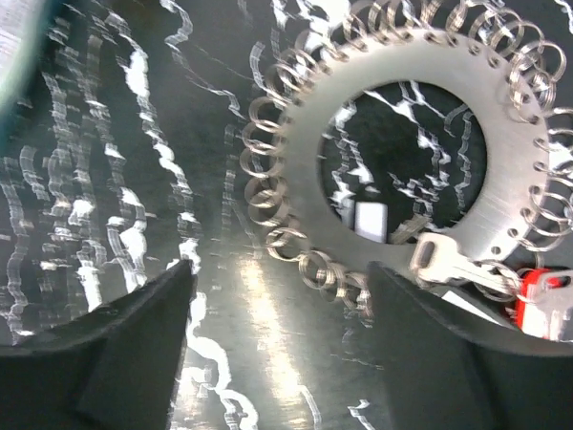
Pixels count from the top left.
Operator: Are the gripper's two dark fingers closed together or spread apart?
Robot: The two dark fingers are spread apart, with a gap between them.
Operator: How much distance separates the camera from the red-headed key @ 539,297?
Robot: Around 0.179 m.
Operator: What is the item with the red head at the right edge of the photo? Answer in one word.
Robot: Key
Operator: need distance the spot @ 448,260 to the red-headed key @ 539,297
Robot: Around 0.045 m.
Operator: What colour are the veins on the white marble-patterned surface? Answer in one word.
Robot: White (the surface is black)
